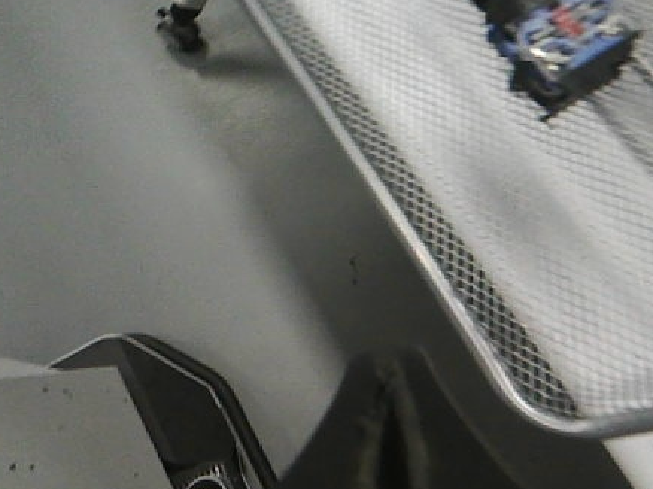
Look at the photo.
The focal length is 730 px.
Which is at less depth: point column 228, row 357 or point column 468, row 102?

Point column 468, row 102 is closest.

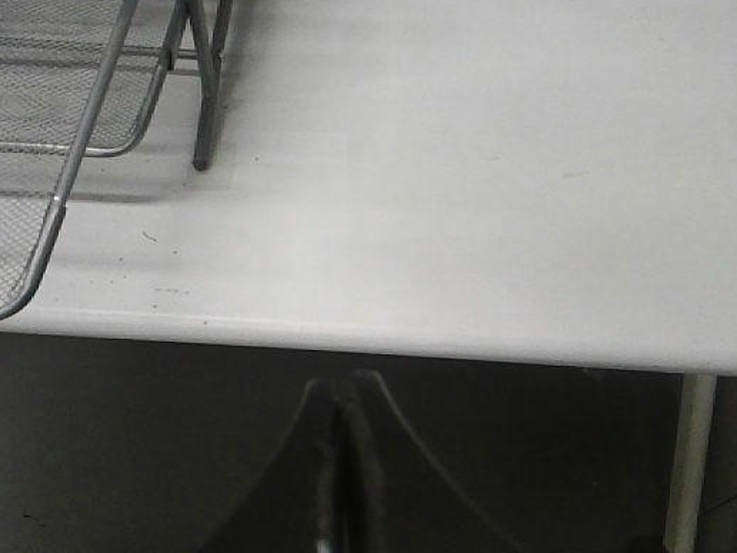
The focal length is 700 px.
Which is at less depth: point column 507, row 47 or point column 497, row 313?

Point column 497, row 313 is closest.

